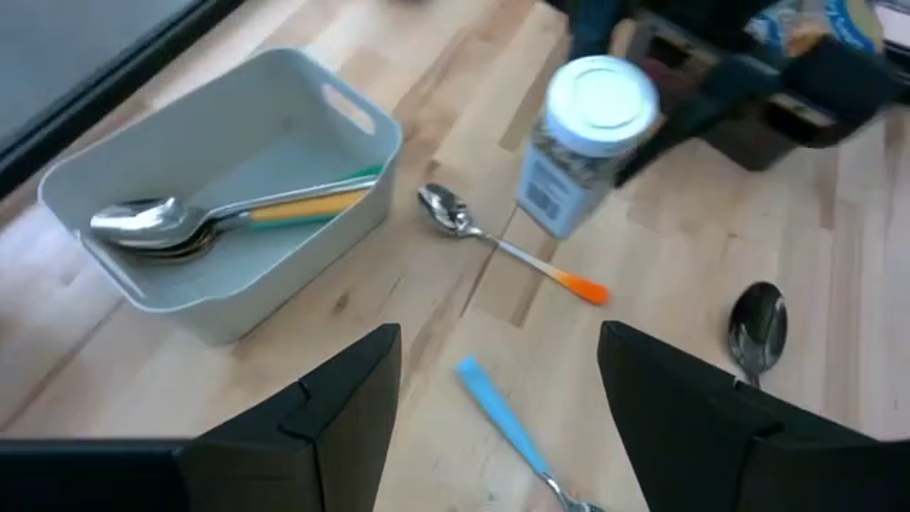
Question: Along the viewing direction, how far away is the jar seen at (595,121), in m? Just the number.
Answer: 0.193

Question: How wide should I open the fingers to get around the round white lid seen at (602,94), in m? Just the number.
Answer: 0.047

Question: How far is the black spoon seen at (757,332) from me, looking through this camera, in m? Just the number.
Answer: 0.337

